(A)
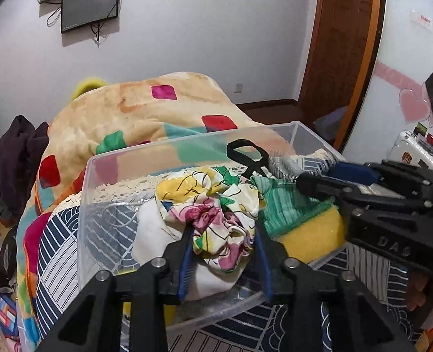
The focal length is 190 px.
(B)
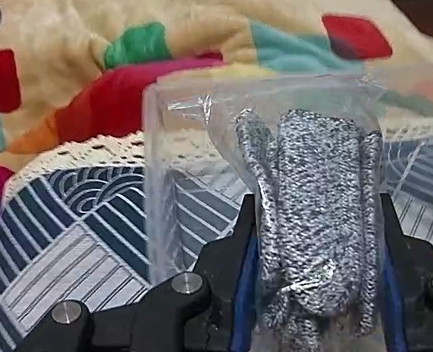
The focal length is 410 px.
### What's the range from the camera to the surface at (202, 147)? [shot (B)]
The surface at (202, 147) has a depth from the camera of 28.7 centimetres.

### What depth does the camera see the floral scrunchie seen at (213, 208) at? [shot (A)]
Seen from the camera, the floral scrunchie seen at (213, 208) lies at a depth of 11.2 centimetres.

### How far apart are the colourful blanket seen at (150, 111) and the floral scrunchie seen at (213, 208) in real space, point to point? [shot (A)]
The segment joining the colourful blanket seen at (150, 111) and the floral scrunchie seen at (213, 208) has a length of 48.3 centimetres.

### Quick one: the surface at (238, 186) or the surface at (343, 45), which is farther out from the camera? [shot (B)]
Ranking the surface at (343, 45) and the surface at (238, 186) by depth, the farther comes out as the surface at (343, 45).

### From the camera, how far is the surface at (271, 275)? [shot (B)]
From the lens, the surface at (271, 275) is about 8.9 centimetres away.

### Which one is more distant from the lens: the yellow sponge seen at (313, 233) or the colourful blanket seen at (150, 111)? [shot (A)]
Comparing the colourful blanket seen at (150, 111) and the yellow sponge seen at (313, 233), the more distant object is the colourful blanket.

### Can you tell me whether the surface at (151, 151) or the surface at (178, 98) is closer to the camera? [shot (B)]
Comparing the surface at (151, 151) with the surface at (178, 98), the nearer to the camera is the surface at (151, 151).

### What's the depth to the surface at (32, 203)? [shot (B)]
From the look of it, the surface at (32, 203) is 26.1 centimetres from the camera.

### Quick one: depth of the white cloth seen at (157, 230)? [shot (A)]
Along the camera's viewing axis, the white cloth seen at (157, 230) is 10.8 centimetres out.

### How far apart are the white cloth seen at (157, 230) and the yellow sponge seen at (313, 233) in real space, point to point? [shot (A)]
The direct distance between the white cloth seen at (157, 230) and the yellow sponge seen at (313, 233) works out to 9.5 centimetres.

